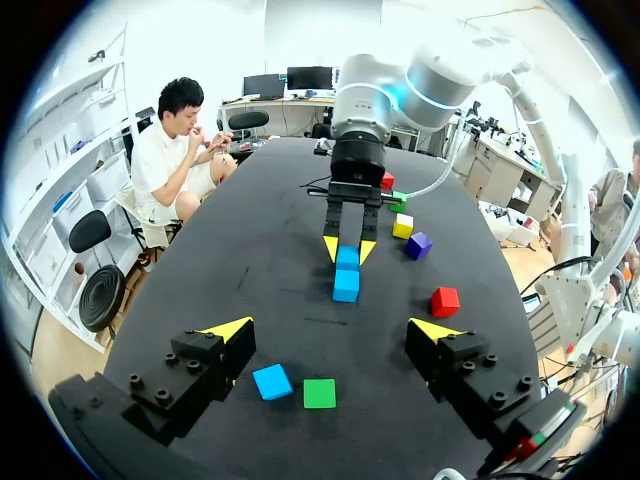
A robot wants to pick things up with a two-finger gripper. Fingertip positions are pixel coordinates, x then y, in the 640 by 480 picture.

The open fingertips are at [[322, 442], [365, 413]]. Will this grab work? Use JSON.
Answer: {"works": false, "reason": "misses"}

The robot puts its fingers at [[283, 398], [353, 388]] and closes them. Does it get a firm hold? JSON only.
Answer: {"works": false, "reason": "blocked"}

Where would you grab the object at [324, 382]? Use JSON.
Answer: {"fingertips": [[317, 363], [321, 426]]}

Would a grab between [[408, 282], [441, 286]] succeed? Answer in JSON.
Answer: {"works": false, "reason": "misses"}

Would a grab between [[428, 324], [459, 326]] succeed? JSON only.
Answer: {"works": false, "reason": "misses"}

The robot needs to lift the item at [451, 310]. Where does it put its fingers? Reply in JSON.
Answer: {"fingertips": [[418, 301], [462, 309]]}

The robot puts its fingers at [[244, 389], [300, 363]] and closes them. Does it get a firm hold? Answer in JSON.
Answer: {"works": true}

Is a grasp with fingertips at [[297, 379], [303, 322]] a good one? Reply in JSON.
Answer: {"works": false, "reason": "finger_hits_object"}

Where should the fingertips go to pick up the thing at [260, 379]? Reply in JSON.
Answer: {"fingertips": [[250, 403], [300, 363]]}

